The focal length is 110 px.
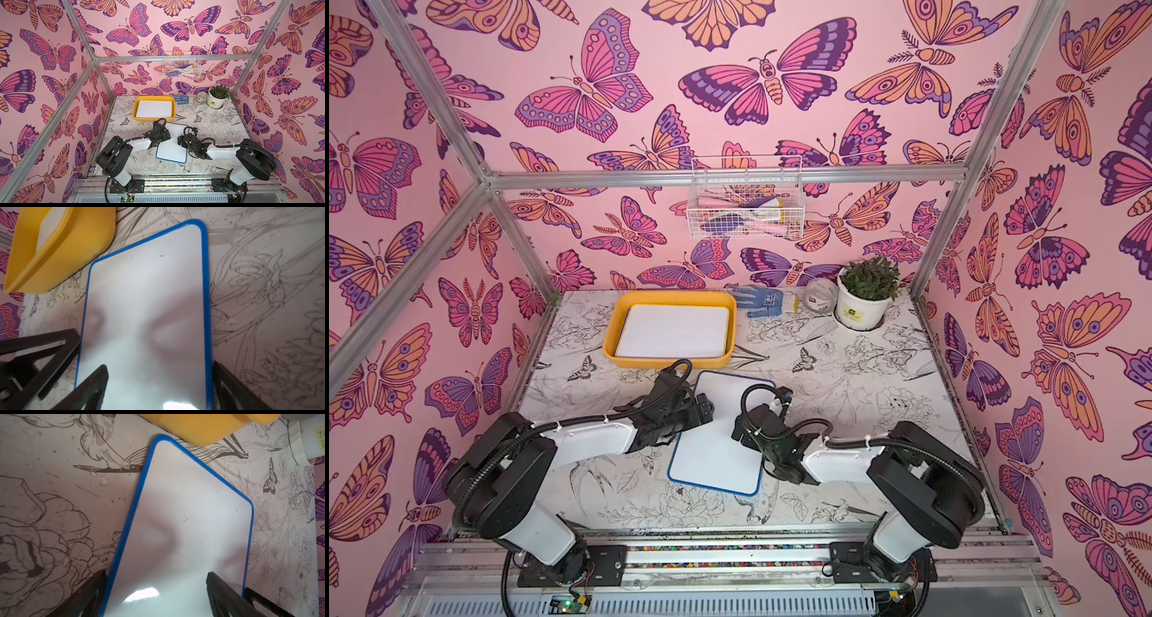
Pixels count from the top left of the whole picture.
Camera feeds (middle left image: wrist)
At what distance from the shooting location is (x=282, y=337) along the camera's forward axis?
8.1 centimetres

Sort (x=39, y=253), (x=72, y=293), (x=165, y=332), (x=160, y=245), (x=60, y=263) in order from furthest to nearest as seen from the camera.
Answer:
(x=72, y=293) > (x=60, y=263) > (x=39, y=253) > (x=160, y=245) > (x=165, y=332)

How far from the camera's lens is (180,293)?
12.4 cm

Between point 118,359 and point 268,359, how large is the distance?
15.7 centimetres

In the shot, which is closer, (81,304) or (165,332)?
(165,332)

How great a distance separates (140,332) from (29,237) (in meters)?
0.46

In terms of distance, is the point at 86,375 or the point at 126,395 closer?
the point at 126,395

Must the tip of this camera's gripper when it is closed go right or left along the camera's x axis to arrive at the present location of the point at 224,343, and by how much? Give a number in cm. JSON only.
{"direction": "right", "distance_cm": 5.5}

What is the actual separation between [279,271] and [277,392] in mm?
81

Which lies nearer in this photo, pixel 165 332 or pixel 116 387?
pixel 165 332

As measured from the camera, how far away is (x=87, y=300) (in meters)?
0.22

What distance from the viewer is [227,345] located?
3.80 inches

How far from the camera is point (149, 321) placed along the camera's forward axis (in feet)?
0.46

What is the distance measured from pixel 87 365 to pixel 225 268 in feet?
0.78

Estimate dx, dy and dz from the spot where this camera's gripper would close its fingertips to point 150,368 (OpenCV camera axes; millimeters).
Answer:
(-11, 15, 35)

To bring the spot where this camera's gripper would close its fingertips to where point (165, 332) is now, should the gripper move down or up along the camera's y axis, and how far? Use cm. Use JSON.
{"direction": "up", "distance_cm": 2.4}

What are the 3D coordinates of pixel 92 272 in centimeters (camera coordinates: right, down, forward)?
(-13.3, -6.3, 22.4)

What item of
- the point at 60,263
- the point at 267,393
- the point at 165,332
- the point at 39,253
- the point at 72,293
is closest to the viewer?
the point at 267,393

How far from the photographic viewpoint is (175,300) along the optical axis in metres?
0.13

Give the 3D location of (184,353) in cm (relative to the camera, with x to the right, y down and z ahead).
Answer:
(2.5, 4.4, 11.3)

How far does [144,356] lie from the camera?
0.447ft

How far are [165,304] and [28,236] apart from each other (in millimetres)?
474

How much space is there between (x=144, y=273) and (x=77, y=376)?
203mm

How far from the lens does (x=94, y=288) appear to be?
0.21m

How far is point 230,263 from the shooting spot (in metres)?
0.10

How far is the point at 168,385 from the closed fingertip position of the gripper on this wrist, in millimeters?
34

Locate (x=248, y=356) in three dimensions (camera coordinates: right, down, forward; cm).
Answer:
(6.9, 3.6, 8.9)
